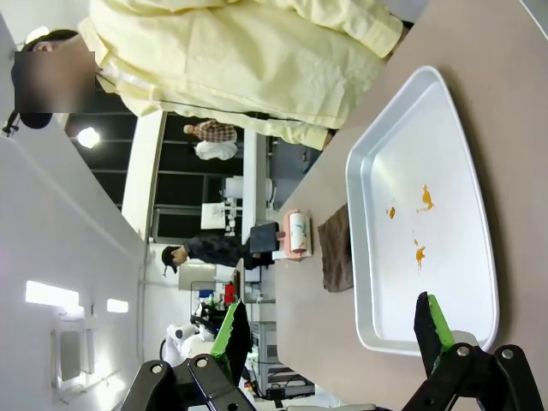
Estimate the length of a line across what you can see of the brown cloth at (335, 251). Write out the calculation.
True size ≈ 16.3 cm
Opposite edges: (332, 216), (339, 291)
Size in the image = √((339 − 332)² + (291 − 216)²) = 75 px
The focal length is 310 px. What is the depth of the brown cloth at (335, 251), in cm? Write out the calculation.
Distance from the camera = focal length × true size ÷ size in the image = 310 × 16.3 ÷ 75 = 67.4 cm
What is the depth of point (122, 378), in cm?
386.2
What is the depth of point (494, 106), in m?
0.248
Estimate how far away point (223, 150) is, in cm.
556.0
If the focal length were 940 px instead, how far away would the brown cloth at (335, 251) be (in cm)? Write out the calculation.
Distance from the camera = focal length × true size ÷ size in the image = 940 × 16.3 ÷ 75 = 204.3 cm
